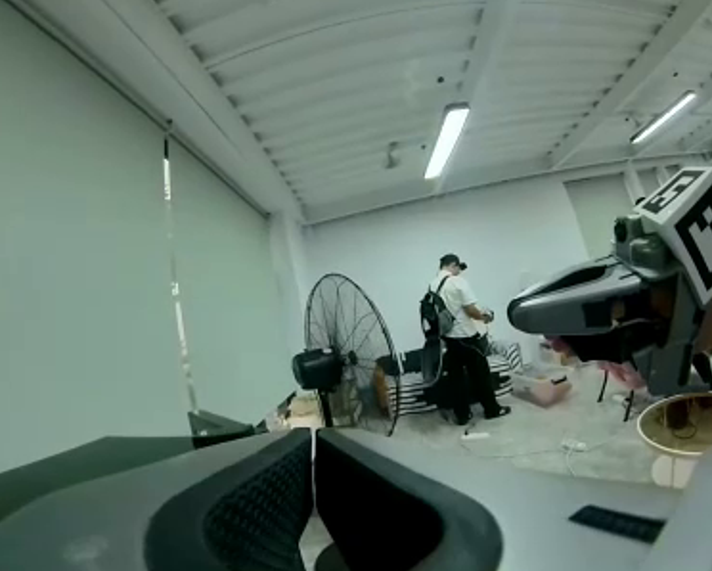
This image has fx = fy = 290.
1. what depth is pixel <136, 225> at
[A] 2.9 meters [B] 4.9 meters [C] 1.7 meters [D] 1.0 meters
D
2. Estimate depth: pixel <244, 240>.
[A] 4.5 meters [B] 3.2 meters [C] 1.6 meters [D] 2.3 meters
D
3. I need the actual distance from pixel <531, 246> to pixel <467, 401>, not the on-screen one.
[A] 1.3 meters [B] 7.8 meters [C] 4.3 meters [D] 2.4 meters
D
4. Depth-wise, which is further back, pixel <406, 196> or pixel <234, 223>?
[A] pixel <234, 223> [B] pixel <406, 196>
B
